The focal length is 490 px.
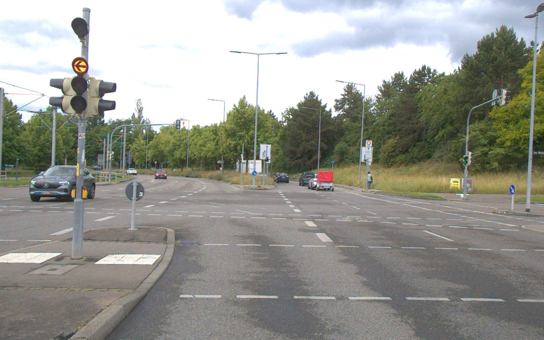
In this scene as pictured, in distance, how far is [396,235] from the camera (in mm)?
11951

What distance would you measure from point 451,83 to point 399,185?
19603 millimetres

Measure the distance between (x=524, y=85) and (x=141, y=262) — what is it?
48.9m

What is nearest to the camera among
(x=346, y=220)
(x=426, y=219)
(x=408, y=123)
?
(x=346, y=220)

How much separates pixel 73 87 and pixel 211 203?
15676 millimetres

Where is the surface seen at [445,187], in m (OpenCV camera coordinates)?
(13.72, 1.30, 38.63)

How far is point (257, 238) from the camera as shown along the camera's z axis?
438 inches

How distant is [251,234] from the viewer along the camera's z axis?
1170 cm

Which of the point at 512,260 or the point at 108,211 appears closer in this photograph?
the point at 512,260

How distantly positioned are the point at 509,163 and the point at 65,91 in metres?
49.1

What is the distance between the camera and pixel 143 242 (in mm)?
10079

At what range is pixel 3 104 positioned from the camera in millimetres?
68645

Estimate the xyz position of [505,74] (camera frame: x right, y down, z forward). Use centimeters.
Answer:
(2471, -959, 5152)

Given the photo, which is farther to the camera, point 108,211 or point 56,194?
point 56,194

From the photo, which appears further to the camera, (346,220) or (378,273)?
(346,220)

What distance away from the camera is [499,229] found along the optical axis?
13787 mm

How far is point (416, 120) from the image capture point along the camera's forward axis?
6941 centimetres

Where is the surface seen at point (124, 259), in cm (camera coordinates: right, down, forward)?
(-242, 140, 807)

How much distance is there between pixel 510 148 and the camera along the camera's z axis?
4758 centimetres

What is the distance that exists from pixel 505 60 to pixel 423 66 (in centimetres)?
1955

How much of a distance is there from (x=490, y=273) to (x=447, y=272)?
692mm

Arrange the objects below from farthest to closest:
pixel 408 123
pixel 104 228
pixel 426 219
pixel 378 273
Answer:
1. pixel 408 123
2. pixel 426 219
3. pixel 104 228
4. pixel 378 273

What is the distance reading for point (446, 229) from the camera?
534 inches
